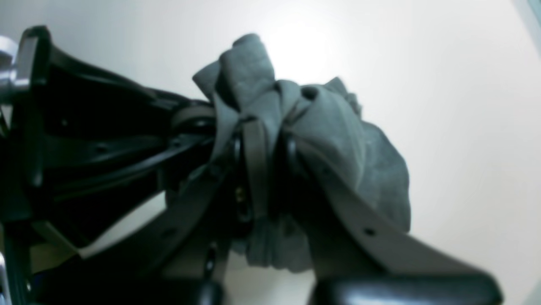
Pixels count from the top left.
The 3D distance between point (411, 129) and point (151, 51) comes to 32 cm.
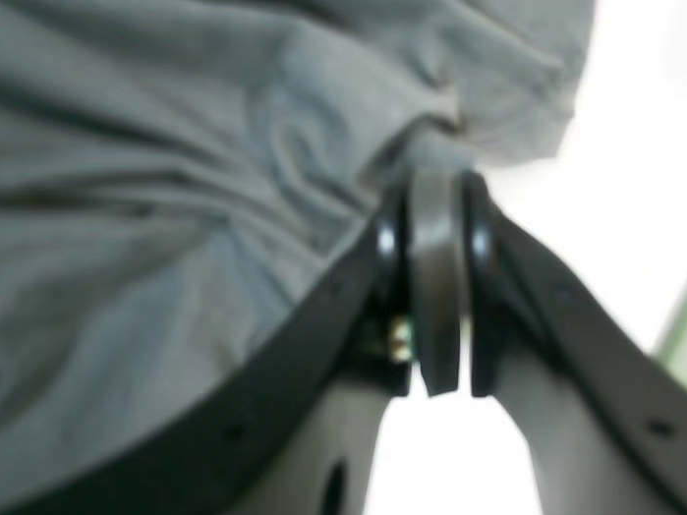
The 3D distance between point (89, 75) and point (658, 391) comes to 20 cm.
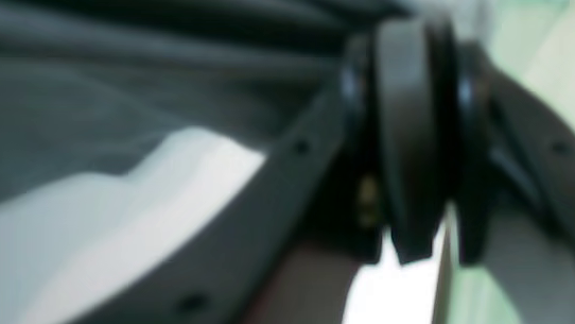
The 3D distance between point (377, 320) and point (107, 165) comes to 19 cm.
